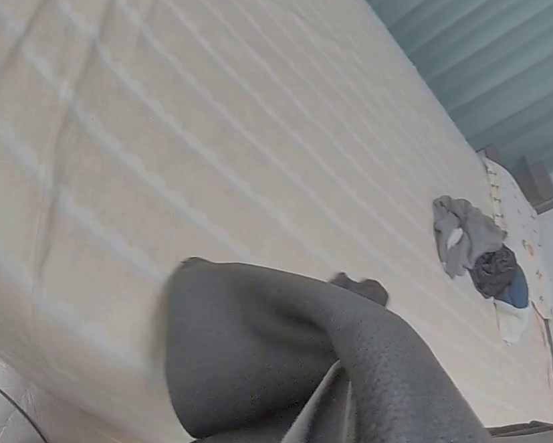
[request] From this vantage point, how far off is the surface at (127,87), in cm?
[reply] 36.9 centimeters
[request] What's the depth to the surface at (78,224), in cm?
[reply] 29.4 centimeters
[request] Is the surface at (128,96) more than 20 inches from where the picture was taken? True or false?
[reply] false
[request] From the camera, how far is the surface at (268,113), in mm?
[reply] 515 millimeters
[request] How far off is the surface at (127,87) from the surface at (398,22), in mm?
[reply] 1521 millimeters
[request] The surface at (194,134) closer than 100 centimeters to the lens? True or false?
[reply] true
